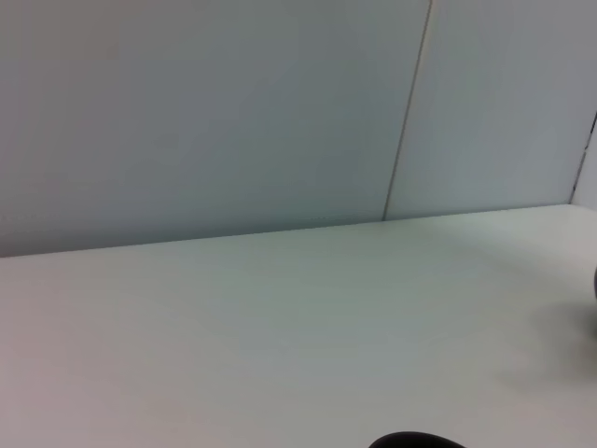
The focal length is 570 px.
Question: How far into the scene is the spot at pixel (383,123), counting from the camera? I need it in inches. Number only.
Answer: 22.3

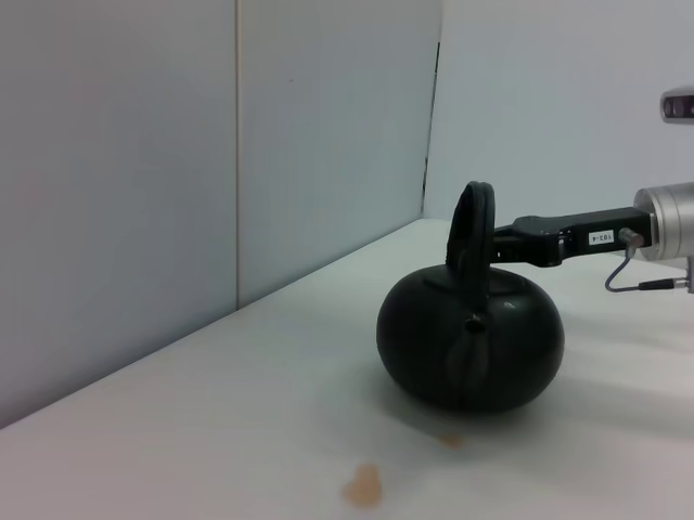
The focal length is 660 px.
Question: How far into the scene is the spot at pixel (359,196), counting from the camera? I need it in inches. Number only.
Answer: 30.6

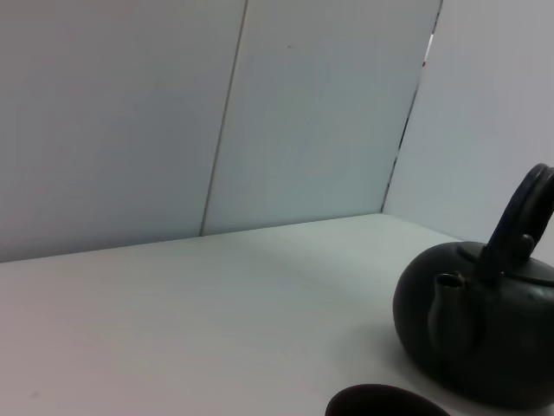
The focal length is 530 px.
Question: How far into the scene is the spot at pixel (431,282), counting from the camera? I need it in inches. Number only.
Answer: 13.8

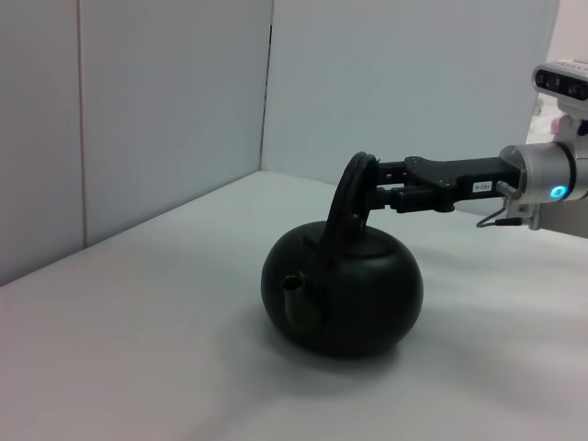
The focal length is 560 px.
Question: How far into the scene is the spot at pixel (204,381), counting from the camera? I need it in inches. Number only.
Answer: 16.0

